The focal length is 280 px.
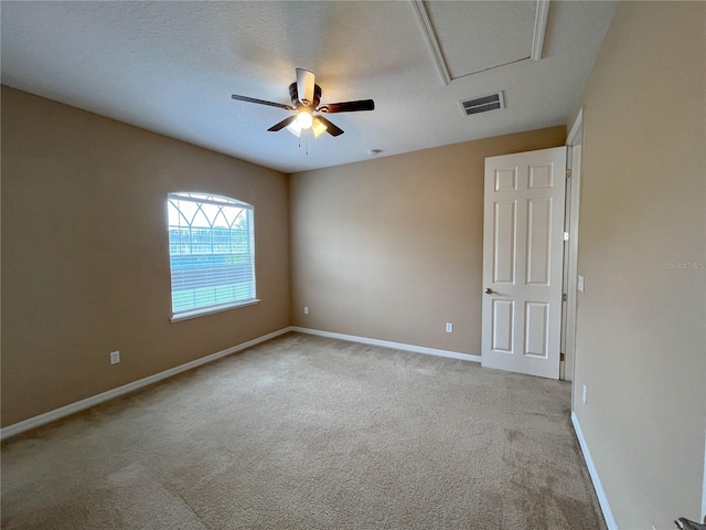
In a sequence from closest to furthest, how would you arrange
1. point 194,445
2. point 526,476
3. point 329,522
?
point 329,522 < point 526,476 < point 194,445

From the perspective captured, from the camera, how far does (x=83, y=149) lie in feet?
8.45

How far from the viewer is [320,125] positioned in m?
2.24

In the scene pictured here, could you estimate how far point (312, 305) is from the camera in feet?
15.8

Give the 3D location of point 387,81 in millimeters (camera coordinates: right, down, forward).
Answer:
(267, -1409, 2174)

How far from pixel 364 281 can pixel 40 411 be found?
355 cm

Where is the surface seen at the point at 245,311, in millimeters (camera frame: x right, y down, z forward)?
(-1591, 694, 4191)

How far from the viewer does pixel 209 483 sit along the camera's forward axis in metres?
1.75

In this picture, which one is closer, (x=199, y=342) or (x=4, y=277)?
(x=4, y=277)

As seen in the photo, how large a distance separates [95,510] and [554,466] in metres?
2.75

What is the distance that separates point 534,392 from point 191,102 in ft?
13.6

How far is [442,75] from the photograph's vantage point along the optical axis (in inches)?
81.2

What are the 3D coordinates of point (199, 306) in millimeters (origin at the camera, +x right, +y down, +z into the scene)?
(-1978, 532, 3641)

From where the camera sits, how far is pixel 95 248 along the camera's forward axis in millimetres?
2668

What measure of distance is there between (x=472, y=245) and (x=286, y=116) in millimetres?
2557

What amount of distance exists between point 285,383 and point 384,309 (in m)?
1.76

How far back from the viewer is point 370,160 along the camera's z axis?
414cm

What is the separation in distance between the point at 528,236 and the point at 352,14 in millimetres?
2670

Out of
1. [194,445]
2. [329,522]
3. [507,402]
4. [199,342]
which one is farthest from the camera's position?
[199,342]

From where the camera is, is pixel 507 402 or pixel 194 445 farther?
pixel 507 402

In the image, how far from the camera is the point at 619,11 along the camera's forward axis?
1465 mm

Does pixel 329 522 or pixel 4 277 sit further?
pixel 4 277

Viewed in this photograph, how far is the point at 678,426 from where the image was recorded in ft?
2.94
